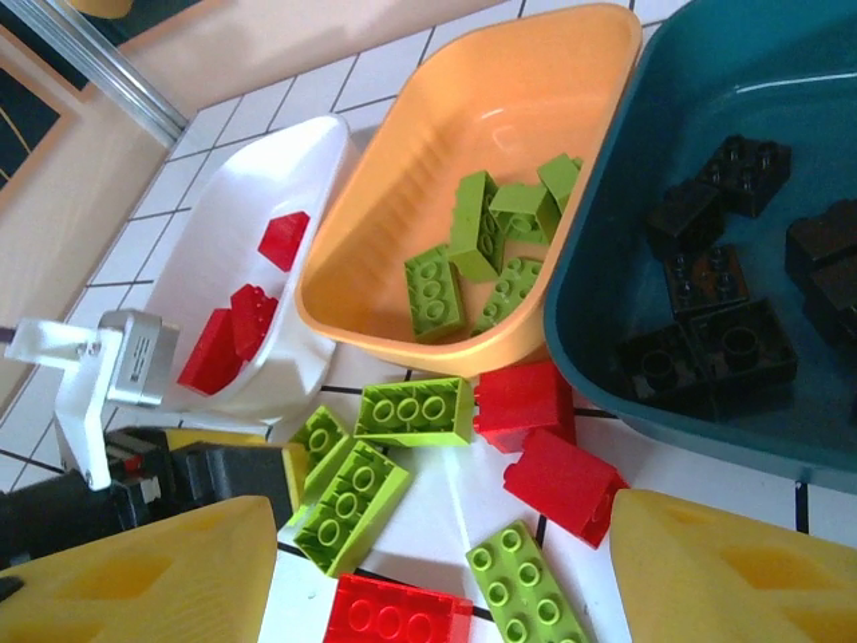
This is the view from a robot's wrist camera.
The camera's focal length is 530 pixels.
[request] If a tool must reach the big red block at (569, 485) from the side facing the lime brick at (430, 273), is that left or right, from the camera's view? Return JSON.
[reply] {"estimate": "left"}
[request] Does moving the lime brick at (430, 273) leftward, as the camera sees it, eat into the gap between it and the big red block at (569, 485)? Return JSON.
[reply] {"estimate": "no"}
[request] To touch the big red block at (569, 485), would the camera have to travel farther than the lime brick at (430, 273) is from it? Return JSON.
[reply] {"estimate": "no"}
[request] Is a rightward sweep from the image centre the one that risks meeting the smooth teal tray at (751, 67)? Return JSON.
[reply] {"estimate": "yes"}
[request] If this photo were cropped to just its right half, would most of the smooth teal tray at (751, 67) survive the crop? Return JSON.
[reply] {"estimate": "yes"}
